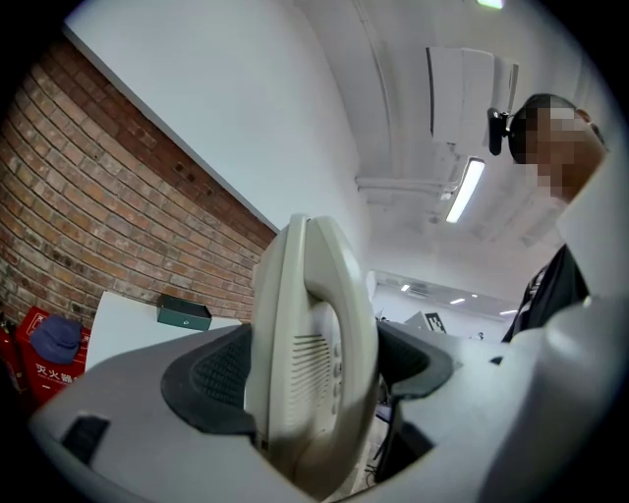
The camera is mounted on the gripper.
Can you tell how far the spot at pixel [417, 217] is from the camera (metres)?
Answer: 2.59
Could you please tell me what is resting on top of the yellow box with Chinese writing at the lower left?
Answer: The box with Chinese writing is actually red, and a dark blue cap is resting on it.
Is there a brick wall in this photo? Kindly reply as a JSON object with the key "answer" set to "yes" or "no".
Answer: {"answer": "yes"}
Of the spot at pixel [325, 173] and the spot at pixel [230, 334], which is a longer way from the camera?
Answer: spot at pixel [325, 173]
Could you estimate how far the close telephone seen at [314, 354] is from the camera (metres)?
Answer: 0.08
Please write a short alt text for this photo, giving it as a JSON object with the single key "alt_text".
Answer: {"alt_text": "Fisheye view of a gripper holding a corded-style phone in a white-ceilinged room, with a person standing to the right"}
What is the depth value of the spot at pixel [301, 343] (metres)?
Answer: 0.07
